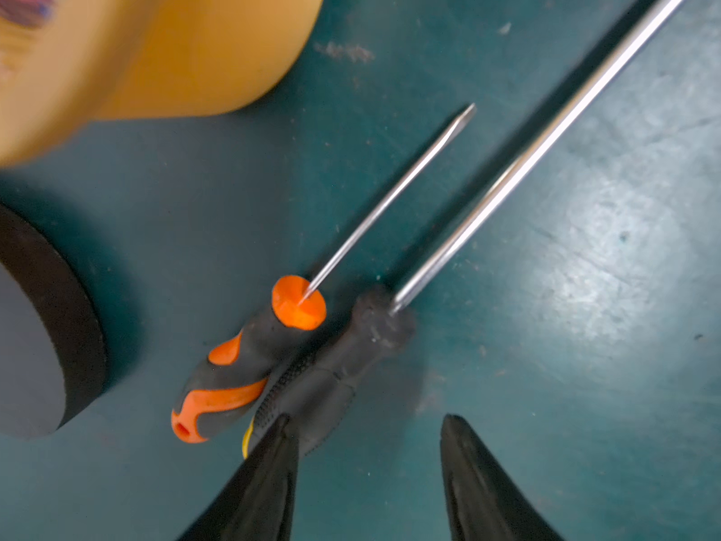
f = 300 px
**Question:** To get the tool pointing straight at the black-handled screwdriver at (340, 365), which way do I go and by how much (inches)?
**Answer:** 0.4 inches to the left / 0.6 inches up

**Question:** To get the tool pointing straight at the orange-and-black-handled screwdriver at (242, 369), which way do I go and by how much (inches)?
**Answer:** 1.8 inches to the left / 0.4 inches up

**Question:** How far forward is the orange-and-black-handled screwdriver at (242, 369), measured from the fingertips along where the gripper points (inches)?
**Answer:** 0.6 inches

